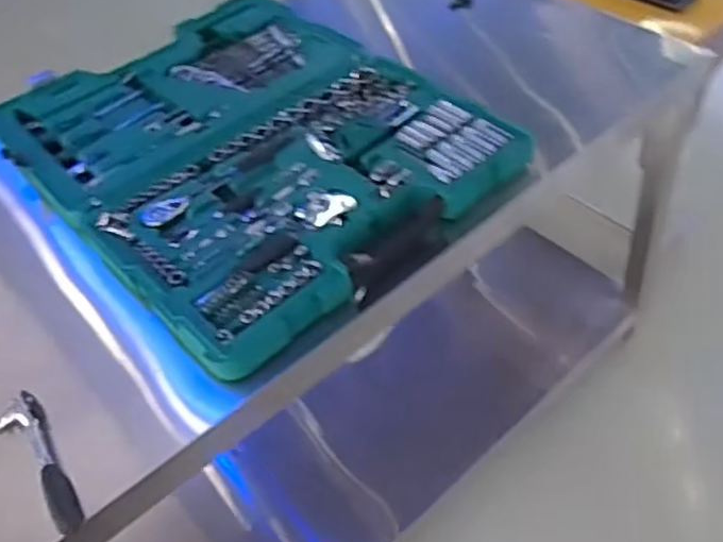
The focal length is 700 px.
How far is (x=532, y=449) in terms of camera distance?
5.114 ft

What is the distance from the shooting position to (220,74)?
1177mm

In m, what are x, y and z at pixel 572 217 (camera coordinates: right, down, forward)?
(0.543, -0.138, 1.767)

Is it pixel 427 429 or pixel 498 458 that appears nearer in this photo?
pixel 498 458

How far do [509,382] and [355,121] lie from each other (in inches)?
44.80

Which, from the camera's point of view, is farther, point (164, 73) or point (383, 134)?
point (164, 73)

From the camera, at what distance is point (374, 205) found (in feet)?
3.015

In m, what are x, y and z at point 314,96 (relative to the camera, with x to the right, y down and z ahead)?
(-0.073, -0.274, 1.115)

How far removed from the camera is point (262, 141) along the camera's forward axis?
105.3cm

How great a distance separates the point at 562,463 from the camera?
1547mm

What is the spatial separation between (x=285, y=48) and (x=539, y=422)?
962 mm

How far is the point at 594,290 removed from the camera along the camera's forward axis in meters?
1.789

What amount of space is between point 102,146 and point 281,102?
10.73 inches

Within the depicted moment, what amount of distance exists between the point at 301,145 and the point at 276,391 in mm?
378

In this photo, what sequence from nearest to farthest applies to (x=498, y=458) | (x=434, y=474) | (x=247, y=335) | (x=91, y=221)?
(x=247, y=335), (x=91, y=221), (x=498, y=458), (x=434, y=474)

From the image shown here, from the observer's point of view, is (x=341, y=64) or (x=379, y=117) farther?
(x=341, y=64)

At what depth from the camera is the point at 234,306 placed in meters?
0.841

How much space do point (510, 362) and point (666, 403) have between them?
18.47 inches

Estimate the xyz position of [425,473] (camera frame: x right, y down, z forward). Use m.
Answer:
(0.210, 0.660, 2.293)

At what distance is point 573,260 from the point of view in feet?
5.930

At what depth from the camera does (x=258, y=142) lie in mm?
1052

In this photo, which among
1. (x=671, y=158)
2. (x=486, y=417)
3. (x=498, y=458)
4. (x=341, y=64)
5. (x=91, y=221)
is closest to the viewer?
(x=91, y=221)

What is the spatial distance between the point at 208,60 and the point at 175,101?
0.395ft
